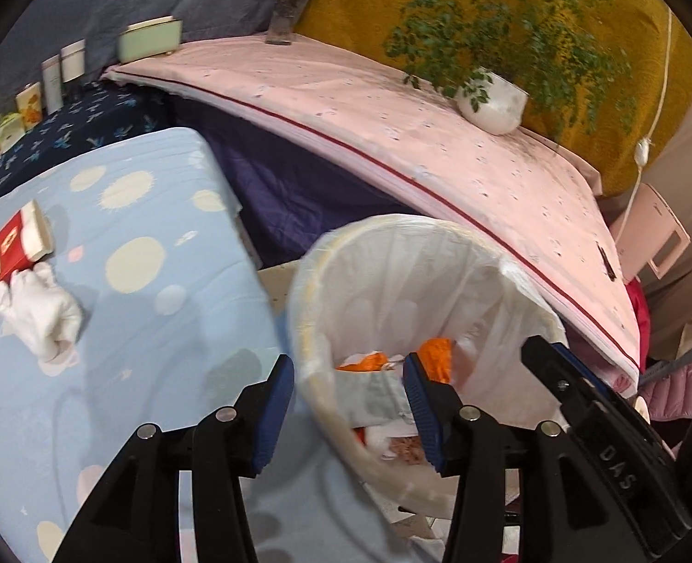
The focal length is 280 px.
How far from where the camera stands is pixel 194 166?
254mm

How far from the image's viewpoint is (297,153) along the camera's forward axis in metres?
0.490

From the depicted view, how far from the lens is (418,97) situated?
51.2 cm

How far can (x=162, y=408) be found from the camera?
0.125 metres

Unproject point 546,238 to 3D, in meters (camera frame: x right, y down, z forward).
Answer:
(0.249, -0.054, 0.285)

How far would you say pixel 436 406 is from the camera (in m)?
0.081

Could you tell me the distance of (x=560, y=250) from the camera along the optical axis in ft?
0.929

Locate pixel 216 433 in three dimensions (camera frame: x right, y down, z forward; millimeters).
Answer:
(-36, 42, 64)

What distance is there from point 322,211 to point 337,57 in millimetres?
522

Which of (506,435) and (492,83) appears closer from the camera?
(506,435)

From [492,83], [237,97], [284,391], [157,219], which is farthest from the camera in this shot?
[492,83]

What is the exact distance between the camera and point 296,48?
68.1cm

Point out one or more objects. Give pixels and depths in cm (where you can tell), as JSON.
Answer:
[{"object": "crumpled white tissue", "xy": [43, 313]}, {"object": "blue spotted table", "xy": [130, 309], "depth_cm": 15.2}, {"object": "pouch", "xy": [376, 394], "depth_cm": 30.4}]

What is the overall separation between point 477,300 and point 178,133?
0.435 m

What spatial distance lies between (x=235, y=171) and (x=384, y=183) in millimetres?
483

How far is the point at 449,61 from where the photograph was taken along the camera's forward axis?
0.428m

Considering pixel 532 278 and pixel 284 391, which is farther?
pixel 532 278

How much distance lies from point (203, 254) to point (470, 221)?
0.828 feet
